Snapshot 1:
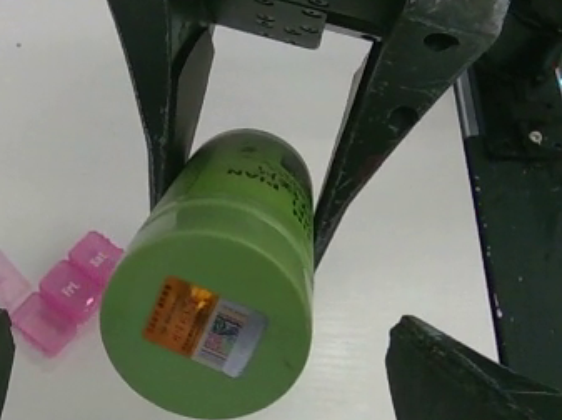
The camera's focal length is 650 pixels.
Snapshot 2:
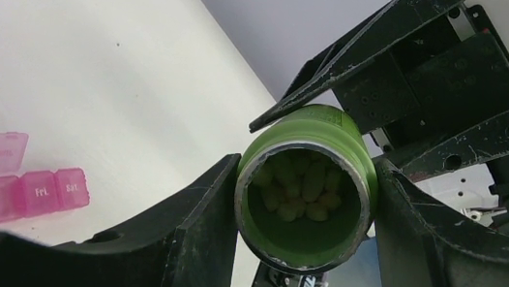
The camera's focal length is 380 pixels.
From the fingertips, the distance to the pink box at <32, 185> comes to 311mm.
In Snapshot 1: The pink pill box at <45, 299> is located 300mm from the end effector's fingertips.
